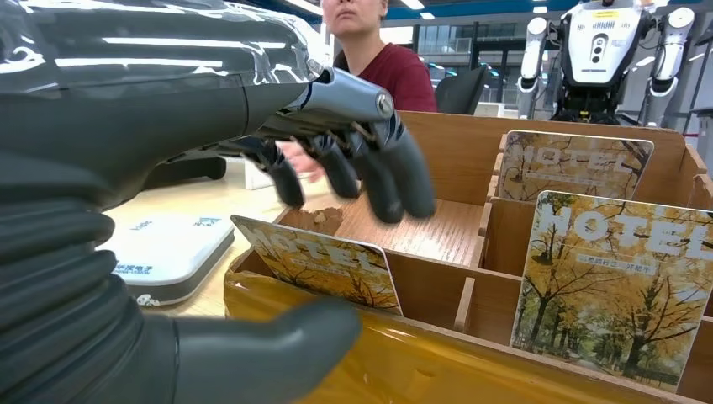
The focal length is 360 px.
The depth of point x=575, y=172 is 158 mm.
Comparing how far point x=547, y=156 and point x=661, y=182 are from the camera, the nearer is point x=547, y=156.
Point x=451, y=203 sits 264 mm from the camera.
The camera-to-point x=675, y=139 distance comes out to 205 mm.
